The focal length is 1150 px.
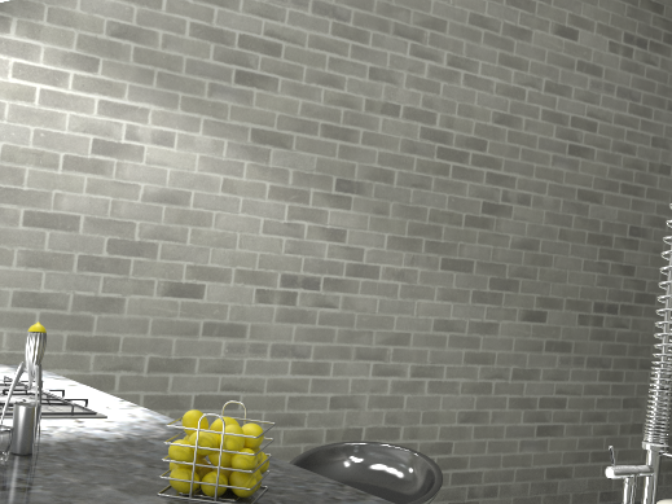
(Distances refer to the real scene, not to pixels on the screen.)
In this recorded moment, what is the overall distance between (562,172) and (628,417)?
1.77 meters

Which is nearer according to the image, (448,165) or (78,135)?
(78,135)

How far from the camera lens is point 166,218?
17.7 feet

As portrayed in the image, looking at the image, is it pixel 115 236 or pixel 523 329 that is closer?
pixel 115 236

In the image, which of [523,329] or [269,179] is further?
[523,329]

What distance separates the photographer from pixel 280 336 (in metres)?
5.84

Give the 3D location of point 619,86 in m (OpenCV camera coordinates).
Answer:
(1.83, -1.07, 7.28)

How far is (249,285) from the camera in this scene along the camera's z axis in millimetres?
5701

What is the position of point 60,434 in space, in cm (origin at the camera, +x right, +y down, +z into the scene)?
(-66, 44, 283)

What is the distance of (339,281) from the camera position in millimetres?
6037

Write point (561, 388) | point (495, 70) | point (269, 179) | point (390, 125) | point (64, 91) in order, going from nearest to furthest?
point (64, 91) → point (269, 179) → point (390, 125) → point (495, 70) → point (561, 388)

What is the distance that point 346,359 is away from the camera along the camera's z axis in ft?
20.0

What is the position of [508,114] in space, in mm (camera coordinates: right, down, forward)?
(1013, -808, 6688)

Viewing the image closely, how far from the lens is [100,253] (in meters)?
5.22

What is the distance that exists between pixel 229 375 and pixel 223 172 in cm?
99

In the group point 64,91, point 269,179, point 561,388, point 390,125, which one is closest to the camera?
point 64,91

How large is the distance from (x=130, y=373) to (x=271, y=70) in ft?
5.29

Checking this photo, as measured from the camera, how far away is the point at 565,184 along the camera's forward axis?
23.1 feet

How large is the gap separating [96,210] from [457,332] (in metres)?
2.34

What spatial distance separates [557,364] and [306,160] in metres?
2.31

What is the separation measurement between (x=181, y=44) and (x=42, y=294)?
1.31 metres

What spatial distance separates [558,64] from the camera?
272 inches

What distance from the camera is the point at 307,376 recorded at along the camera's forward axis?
596 centimetres
